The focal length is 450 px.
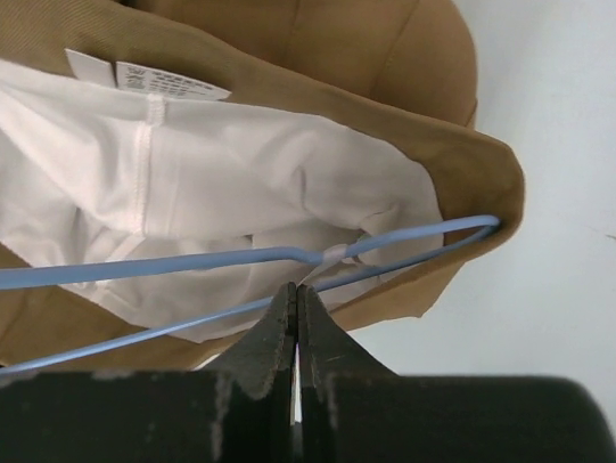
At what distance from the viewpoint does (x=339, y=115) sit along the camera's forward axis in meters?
0.164

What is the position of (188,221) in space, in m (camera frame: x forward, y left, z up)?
(0.206, 0.055, 0.004)

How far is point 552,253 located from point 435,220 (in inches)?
3.80

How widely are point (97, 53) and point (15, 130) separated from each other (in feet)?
0.239

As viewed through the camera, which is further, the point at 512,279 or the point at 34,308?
the point at 512,279

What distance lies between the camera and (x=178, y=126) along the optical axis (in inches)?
7.19

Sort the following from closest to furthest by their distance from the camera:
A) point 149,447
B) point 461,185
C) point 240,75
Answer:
point 149,447 → point 240,75 → point 461,185

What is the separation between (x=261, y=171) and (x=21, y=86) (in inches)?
3.77

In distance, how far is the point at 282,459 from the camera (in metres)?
0.060

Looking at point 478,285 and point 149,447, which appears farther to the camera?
point 478,285

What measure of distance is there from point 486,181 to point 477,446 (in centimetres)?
14.4

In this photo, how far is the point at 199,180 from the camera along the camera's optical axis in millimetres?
201

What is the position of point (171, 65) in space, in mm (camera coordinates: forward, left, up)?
(137, 42, 51)

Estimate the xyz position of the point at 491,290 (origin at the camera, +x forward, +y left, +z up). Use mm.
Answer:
(249, -103, -33)

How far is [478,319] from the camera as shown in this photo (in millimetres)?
253

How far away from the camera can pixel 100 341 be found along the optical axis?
0.218 m

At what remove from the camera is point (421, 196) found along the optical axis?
0.189m

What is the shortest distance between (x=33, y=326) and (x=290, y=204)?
5.30 inches

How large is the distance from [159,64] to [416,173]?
0.345 feet

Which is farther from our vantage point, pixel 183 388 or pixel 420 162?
pixel 420 162

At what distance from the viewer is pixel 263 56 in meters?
0.202

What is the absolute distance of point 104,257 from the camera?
21.5cm

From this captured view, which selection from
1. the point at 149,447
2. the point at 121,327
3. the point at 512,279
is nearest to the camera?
the point at 149,447
